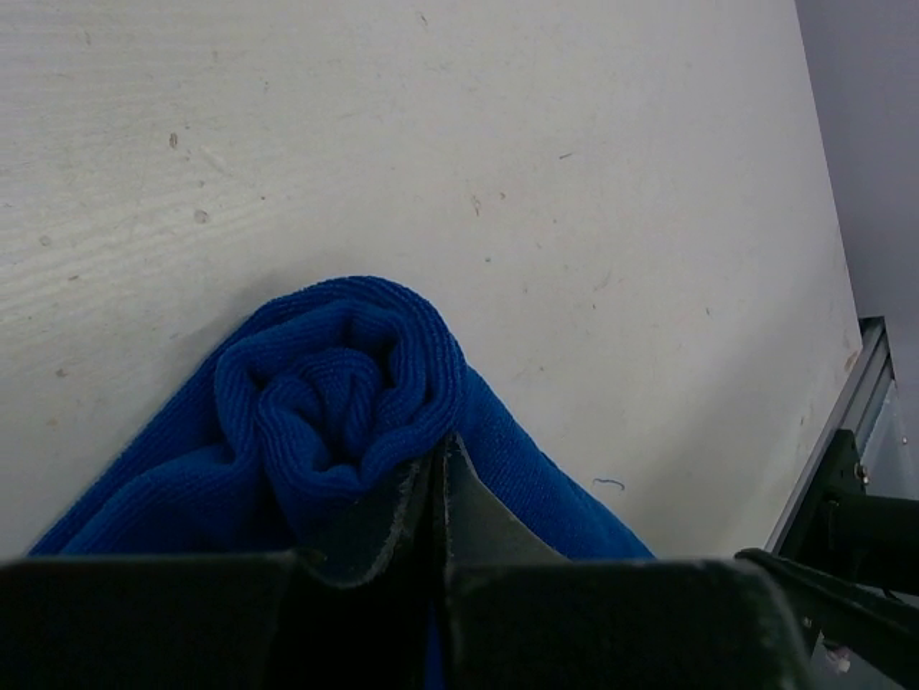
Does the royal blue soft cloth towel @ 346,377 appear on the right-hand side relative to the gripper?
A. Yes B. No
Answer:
B. No
